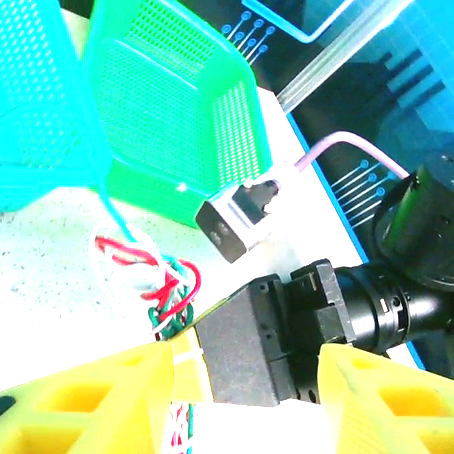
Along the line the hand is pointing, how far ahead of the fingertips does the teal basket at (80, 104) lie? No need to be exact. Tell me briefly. 10 inches ahead.
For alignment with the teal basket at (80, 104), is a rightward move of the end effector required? No
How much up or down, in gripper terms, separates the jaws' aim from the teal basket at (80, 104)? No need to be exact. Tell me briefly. You need 1 inch up.
